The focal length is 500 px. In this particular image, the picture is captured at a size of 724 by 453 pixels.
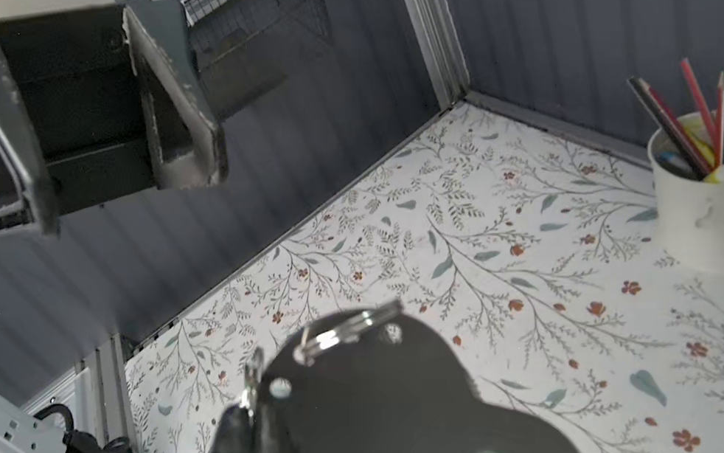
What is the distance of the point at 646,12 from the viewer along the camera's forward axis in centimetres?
59.7

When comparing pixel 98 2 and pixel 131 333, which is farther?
pixel 131 333

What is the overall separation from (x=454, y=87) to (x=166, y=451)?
0.72 meters

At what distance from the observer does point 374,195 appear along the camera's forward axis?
2.711 ft

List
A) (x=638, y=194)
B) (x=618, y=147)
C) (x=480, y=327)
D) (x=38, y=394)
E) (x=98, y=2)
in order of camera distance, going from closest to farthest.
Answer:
1. (x=98, y=2)
2. (x=480, y=327)
3. (x=638, y=194)
4. (x=618, y=147)
5. (x=38, y=394)

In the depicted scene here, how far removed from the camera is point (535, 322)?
600 millimetres

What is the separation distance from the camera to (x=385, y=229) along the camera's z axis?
30.14 inches

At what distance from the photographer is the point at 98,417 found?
0.71 m

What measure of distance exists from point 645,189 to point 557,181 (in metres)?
0.09

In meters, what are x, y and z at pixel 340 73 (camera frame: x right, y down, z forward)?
(-0.039, -0.244, 0.827)

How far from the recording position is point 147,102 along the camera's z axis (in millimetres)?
166

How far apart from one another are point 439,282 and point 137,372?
465mm

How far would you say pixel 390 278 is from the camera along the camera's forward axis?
2.302 feet

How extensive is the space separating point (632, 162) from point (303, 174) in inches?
18.41

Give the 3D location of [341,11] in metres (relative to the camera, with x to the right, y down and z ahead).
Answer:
(-0.035, -0.327, 0.778)

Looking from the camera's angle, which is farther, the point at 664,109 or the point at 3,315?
the point at 3,315

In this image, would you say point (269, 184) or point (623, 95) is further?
point (269, 184)

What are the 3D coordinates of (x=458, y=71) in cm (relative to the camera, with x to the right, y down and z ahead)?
(16.5, -26.5, 92.4)

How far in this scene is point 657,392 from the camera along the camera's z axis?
0.52 metres

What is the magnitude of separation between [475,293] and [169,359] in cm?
44.5

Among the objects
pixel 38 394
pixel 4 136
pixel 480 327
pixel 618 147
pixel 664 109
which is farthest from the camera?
pixel 38 394

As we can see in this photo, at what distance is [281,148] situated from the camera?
2.722ft

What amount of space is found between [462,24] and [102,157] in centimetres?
78.9
